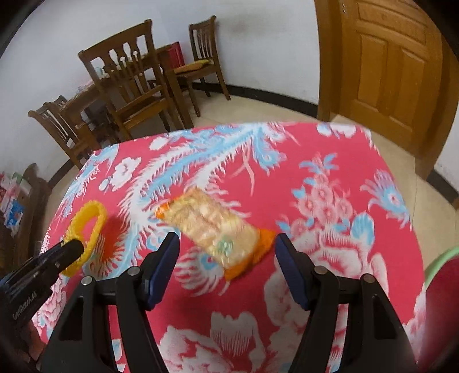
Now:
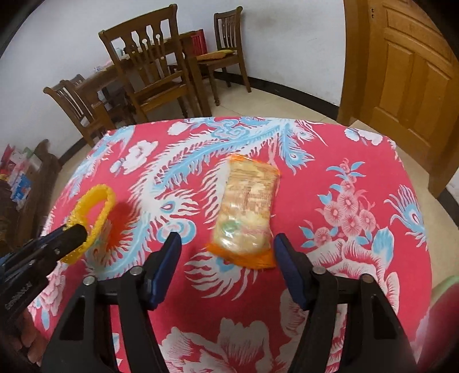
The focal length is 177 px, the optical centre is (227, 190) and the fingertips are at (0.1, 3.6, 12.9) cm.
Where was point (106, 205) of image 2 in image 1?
[98, 220]
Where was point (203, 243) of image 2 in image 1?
[188, 245]
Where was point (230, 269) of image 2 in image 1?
[214, 267]
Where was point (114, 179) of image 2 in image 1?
[104, 196]
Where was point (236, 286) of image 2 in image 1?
[221, 282]
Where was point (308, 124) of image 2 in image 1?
[280, 125]
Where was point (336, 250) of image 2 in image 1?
[313, 239]
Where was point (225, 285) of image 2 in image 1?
[211, 282]
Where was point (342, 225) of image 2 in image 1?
[318, 216]
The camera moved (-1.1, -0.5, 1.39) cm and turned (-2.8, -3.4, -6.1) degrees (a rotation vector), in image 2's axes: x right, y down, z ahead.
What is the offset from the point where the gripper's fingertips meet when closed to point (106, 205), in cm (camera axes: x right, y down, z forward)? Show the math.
In image 1: (98, 220)
Lens distortion: too large to triangulate
Depth by eye ≈ 13.0 cm
Right of the camera ≈ -10.9 cm
Down from the camera ≈ 1.4 cm
Offset = (right, down, depth) - fingertips = (-10.9, 1.4, 13.0) - (0.1, 3.6, 12.9) = (-11.0, -2.2, 0.1) cm
Between the fingers? no
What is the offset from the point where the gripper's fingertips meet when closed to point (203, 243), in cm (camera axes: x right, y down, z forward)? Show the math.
In image 1: (188, 245)
Lens distortion: too large to triangulate
Depth by eye ≈ 14.2 cm
Right of the camera ≈ -2.0 cm
Down from the camera ≈ 4.4 cm
Offset = (right, down, depth) - fingertips = (-2.0, 4.4, 14.2) - (0.1, 3.6, 12.9) = (-2.1, 0.8, 1.3) cm
Between the fingers? maybe
